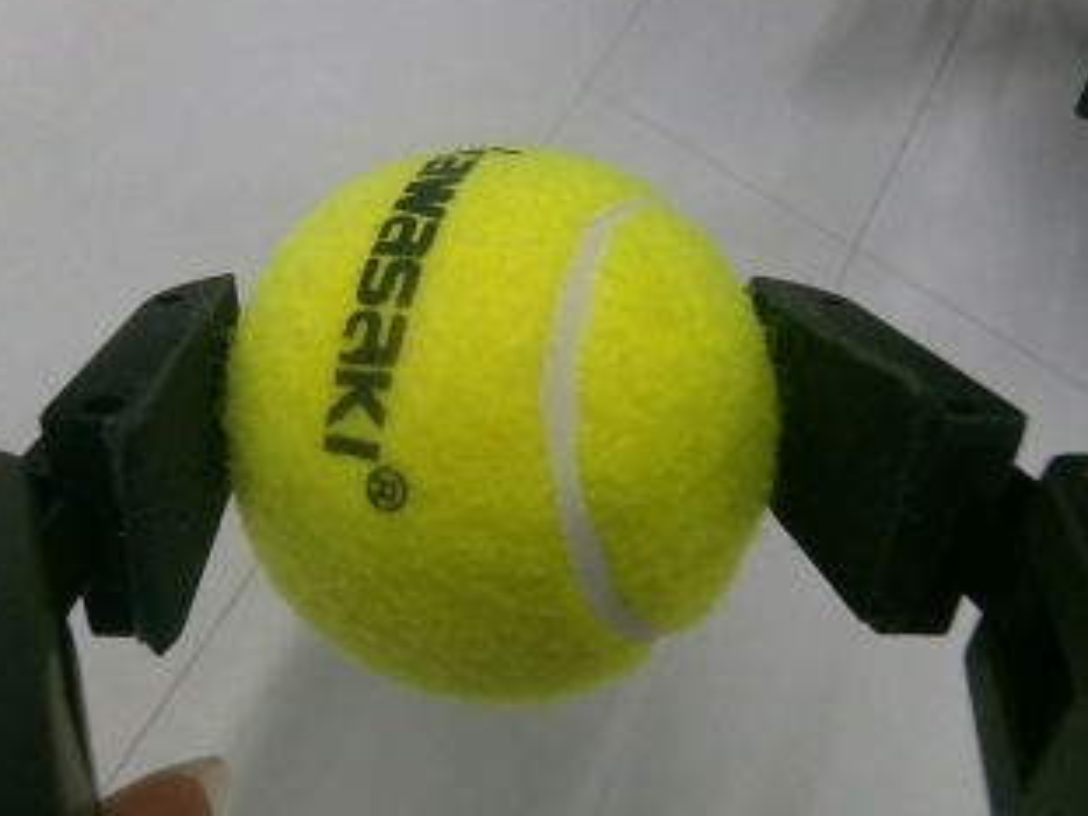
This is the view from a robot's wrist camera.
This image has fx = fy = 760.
| breadth of the tennis ball at (498, 411) (mm) | 66 |
